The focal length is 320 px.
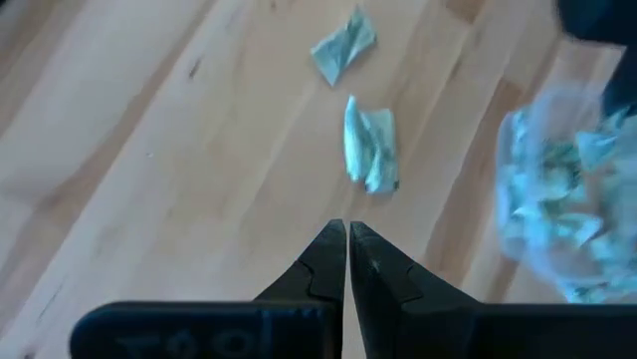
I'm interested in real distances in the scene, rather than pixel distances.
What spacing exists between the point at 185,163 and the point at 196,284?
3.16 inches

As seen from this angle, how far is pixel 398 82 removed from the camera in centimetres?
25.4

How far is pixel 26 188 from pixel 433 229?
0.28 m

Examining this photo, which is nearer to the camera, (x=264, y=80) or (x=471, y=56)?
(x=264, y=80)

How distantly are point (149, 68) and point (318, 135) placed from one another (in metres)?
0.12

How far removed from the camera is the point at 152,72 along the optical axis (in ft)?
0.69

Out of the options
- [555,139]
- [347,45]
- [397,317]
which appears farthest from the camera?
[555,139]

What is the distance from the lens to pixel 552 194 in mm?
255

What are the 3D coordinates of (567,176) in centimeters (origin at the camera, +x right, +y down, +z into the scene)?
(20.9, -0.6, 27.0)

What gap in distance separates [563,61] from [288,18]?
0.848ft

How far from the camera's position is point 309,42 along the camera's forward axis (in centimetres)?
23.7

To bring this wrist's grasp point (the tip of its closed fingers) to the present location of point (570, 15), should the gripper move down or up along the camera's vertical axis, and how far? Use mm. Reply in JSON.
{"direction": "up", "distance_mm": 94}

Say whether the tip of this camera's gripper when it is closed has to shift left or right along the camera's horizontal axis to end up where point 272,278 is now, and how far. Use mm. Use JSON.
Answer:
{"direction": "left", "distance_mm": 44}

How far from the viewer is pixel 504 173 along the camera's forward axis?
0.27 metres

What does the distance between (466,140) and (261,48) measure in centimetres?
17.8

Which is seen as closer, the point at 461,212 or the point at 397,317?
the point at 397,317

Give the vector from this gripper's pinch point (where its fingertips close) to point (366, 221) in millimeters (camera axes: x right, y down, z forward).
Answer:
(24, 10, 133)

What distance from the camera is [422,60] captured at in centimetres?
26.0

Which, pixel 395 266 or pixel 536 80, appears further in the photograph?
pixel 536 80

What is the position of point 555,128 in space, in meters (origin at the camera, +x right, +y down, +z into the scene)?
(0.215, -0.050, 0.292)

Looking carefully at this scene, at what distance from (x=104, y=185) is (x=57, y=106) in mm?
55

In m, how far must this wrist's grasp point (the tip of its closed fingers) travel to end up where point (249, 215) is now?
0.13

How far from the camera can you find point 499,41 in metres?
0.28

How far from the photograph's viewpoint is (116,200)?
201 mm

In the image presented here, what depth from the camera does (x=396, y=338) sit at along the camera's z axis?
0.06 metres

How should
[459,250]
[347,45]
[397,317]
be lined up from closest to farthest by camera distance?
[397,317] → [347,45] → [459,250]

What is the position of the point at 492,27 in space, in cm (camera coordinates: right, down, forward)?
(15.0, -13.6, 27.9)
